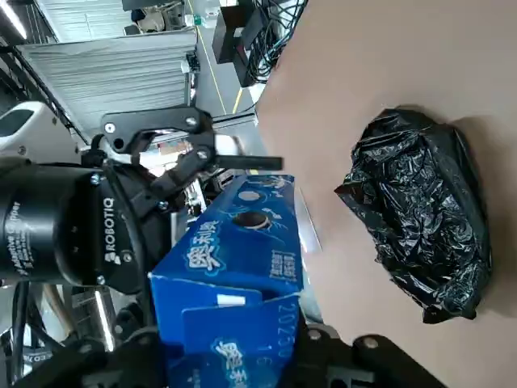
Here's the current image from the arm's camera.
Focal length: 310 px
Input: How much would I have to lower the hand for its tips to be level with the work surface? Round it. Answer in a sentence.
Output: To bring its tips level with the work surface, the hand must descend 43 cm.
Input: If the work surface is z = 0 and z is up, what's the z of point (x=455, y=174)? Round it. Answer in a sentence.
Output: Point (x=455, y=174) is 5 cm above the work surface.
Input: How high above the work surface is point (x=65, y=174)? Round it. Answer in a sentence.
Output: Measured up from the work surface, point (x=65, y=174) is at 50 cm.
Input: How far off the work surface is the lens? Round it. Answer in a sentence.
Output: The lens's height over the work surface is 45 cm.
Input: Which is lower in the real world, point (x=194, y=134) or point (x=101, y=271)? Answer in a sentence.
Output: The one that's lower is point (x=194, y=134).
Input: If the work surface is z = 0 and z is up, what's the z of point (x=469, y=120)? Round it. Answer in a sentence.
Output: Point (x=469, y=120) is 0 cm above the work surface.
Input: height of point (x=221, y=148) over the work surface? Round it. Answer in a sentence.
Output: Point (x=221, y=148) is 41 cm above the work surface.
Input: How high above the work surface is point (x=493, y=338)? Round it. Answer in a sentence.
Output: Relative to the work surface, the height of point (x=493, y=338) is 0 cm.
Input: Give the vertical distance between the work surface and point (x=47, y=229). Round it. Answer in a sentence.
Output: Point (x=47, y=229) is 51 cm above the work surface.
